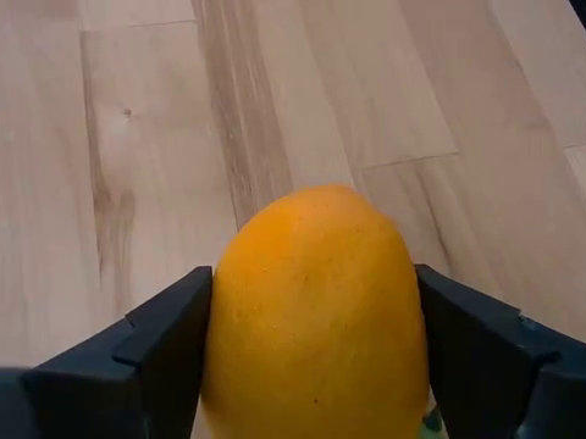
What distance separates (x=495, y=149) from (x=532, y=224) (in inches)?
1.32

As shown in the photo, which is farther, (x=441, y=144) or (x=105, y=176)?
(x=441, y=144)

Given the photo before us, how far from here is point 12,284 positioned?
11.9 centimetres

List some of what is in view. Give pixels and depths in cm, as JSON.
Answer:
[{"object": "orange lemon-sized fruit", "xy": [313, 281], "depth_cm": 8.0}]

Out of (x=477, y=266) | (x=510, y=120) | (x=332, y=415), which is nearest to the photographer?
(x=332, y=415)

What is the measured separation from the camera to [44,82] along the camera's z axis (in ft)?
0.476

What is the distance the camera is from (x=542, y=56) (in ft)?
0.616

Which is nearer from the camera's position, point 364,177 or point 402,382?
point 402,382

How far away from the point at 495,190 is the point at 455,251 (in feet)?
0.106

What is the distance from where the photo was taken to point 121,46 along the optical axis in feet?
0.510

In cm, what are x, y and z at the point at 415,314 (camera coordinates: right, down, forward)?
(2.7, 2.1, 8.8)

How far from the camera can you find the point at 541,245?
0.501ft

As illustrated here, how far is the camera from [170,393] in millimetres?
72

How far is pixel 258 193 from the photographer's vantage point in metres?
0.142

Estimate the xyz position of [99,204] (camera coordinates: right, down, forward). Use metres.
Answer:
(-0.066, -0.005, 0.132)

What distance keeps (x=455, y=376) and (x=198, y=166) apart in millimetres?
104

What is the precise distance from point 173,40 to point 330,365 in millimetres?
144

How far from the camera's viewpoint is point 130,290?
12.4 centimetres
